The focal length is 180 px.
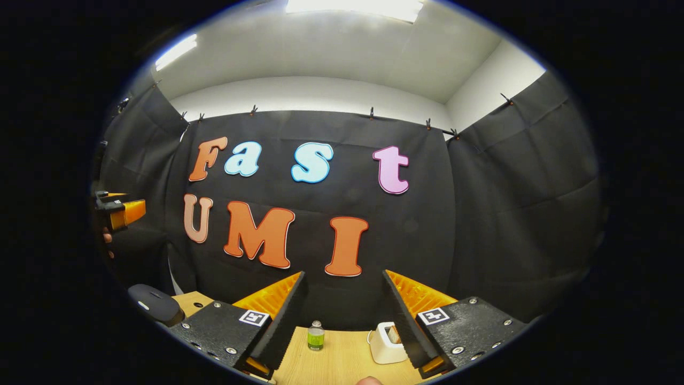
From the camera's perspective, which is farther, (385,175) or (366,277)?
(385,175)

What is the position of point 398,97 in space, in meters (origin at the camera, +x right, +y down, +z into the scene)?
(0.851, -1.722, 2.132)

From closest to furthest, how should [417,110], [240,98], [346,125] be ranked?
[346,125]
[240,98]
[417,110]

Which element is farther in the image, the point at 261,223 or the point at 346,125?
the point at 346,125

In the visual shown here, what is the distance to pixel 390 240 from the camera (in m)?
0.741

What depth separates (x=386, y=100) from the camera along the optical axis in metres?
2.065

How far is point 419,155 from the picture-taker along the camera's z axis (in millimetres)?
909

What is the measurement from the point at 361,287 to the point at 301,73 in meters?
2.937

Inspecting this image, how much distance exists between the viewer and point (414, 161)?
89.0 centimetres

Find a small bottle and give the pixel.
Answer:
(315,336)

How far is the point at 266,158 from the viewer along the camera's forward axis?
0.788 meters

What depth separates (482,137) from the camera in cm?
73.5

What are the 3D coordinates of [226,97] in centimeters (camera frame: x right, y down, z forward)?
(-165.9, -157.7, 158.1)

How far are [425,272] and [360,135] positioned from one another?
89.3 cm

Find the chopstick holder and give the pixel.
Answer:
[387, 343]

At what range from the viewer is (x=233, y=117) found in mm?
837

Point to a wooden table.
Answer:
(342,358)

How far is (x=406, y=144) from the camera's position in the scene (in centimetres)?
92.5

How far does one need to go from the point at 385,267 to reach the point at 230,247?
74.6 centimetres

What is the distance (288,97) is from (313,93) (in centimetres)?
33.7

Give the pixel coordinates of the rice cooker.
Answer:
(154,305)
